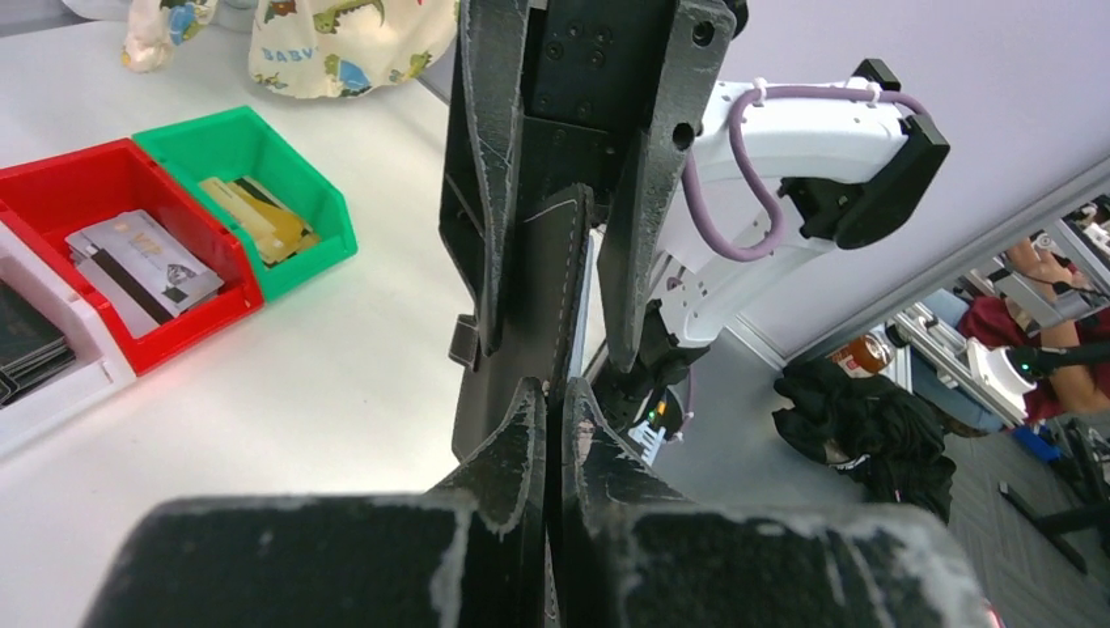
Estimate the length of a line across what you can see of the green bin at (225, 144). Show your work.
Actual size ≈ 18.3 cm
Edge pixels: (197, 119), (323, 269)
Size in pixels = √((323 − 197)² + (269 − 119)²) = 196 px
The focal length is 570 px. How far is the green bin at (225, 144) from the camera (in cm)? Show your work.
Distance from the camera = focal length × actual size / size in pixels = 570 × 18.3 / 196 = 53.2 cm
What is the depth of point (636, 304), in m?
0.180
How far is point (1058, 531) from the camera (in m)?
2.959
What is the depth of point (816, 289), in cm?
88.7
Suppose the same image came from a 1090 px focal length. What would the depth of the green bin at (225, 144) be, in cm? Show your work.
Distance from the camera = focal length × actual size / size in pixels = 1090 × 18.3 / 196 = 101.8 cm
